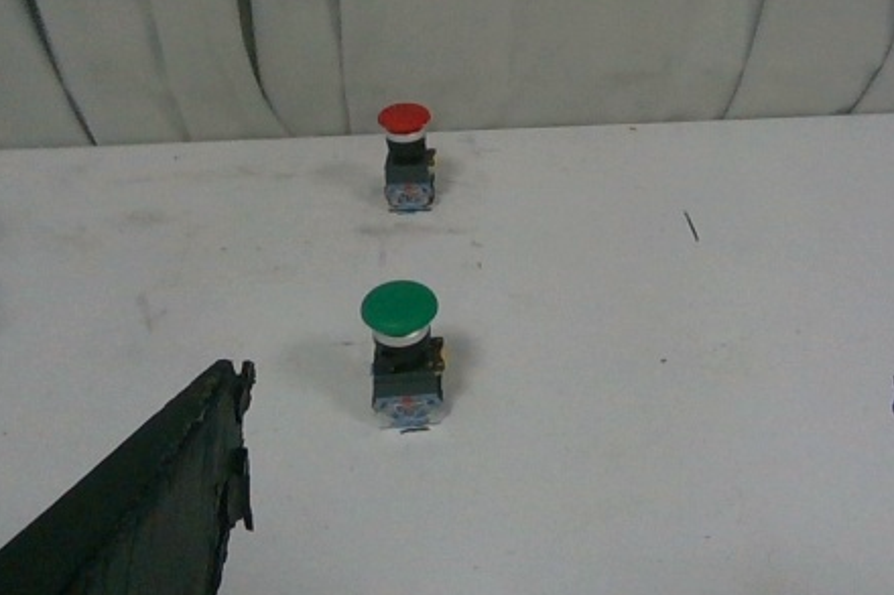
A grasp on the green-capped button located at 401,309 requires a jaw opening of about 3.7 cm.
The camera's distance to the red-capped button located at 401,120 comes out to 58.3 cm.
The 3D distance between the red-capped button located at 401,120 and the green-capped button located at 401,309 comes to 21.2 cm.
